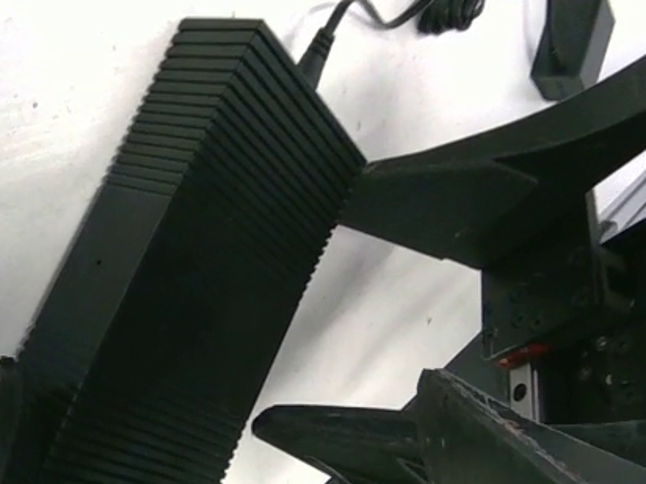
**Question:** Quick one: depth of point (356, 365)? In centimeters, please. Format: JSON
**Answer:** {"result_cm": 29.4}

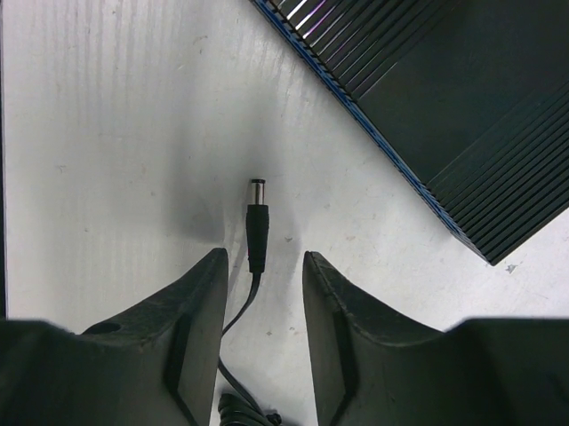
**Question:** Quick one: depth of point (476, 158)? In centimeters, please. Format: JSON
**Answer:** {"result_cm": 13.0}

